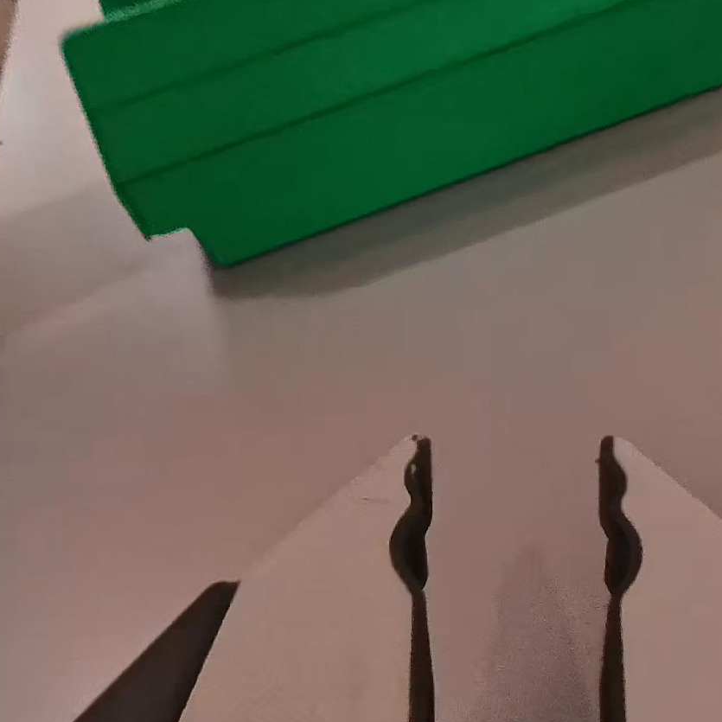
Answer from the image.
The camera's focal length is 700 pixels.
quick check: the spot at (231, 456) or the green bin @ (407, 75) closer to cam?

the spot at (231, 456)

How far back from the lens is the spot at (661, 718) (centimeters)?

6.3cm

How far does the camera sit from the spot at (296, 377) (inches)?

11.4in

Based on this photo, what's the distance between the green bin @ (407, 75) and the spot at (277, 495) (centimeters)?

18.0cm

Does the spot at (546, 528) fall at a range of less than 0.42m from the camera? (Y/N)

Y

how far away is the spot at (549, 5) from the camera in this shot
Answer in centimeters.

30.7cm

